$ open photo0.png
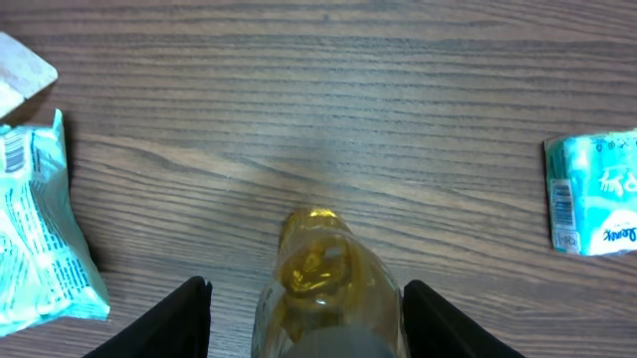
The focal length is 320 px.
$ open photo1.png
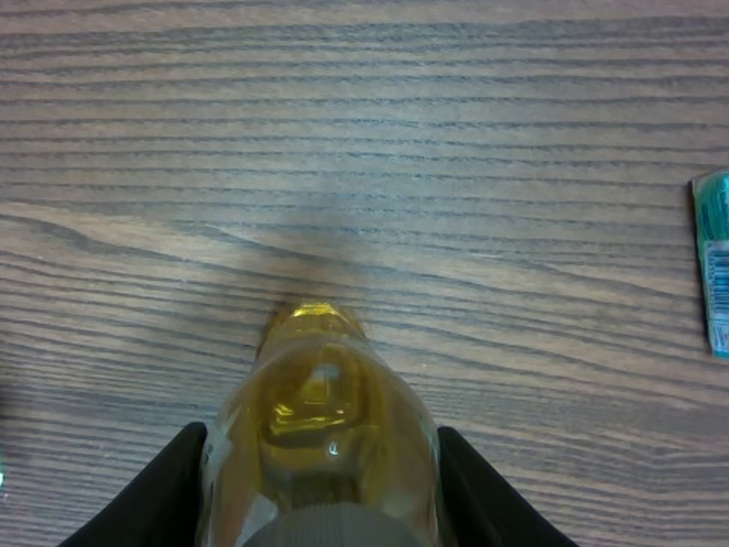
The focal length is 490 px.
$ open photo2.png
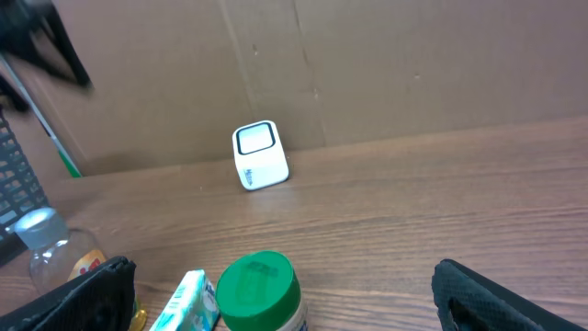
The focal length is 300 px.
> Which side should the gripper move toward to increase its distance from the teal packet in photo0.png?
Left.
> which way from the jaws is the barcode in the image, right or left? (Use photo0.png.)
Right.
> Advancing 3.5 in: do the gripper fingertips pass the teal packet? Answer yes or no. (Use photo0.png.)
No.
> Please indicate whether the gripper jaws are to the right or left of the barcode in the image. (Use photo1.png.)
Left.
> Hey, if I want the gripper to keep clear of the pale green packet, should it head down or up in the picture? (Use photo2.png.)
Up.
